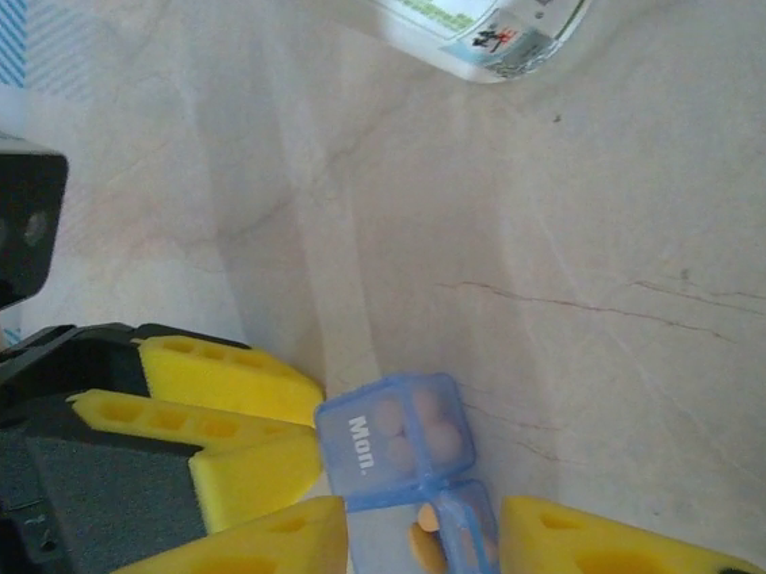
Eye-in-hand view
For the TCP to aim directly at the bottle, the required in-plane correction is 1.1 cm right and 7.7 cm up.
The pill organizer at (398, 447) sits 3.7 cm from the gripper's fingertips.
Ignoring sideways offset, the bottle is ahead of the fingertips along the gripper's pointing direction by 5.6 cm.
